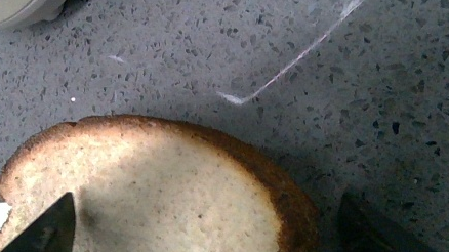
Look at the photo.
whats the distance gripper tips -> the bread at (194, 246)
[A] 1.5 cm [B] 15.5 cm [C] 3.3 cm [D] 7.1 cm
A
